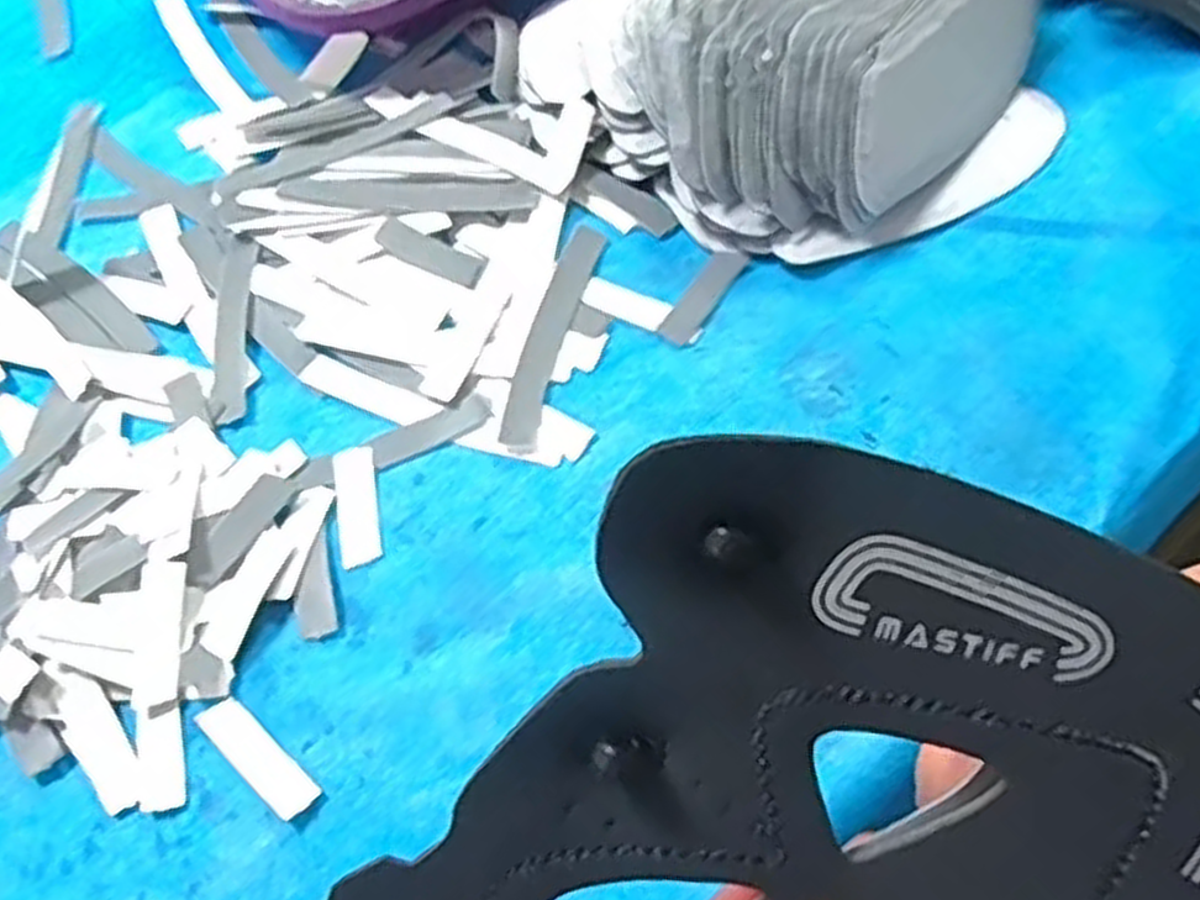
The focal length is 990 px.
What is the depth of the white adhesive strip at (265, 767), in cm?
30.1
